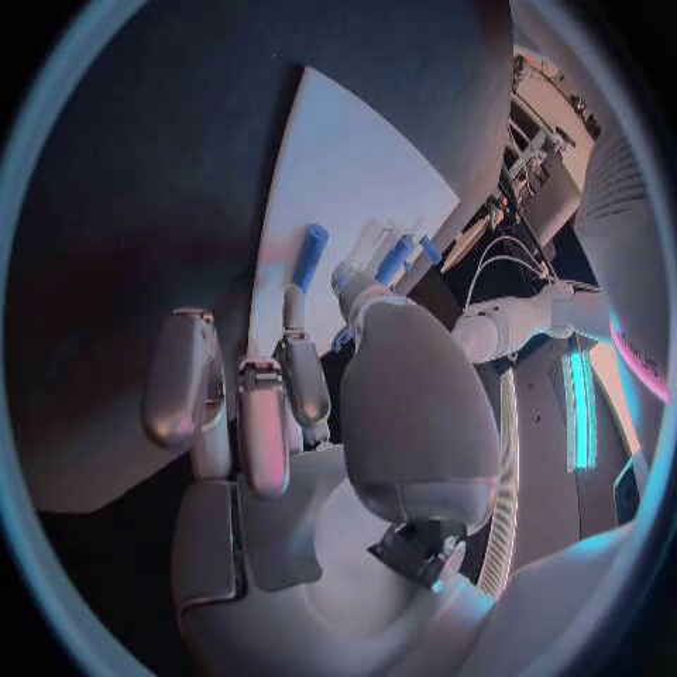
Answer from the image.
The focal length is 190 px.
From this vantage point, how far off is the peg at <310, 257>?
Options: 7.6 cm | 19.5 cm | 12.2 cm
12.2 cm
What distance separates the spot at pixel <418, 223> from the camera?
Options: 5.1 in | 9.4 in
9.4 in
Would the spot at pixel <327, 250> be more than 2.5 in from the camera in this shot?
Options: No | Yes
Yes
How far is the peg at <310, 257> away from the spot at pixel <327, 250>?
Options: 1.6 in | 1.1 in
1.6 in
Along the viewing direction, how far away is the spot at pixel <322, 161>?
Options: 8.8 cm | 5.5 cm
8.8 cm
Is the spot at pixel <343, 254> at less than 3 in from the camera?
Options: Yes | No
No
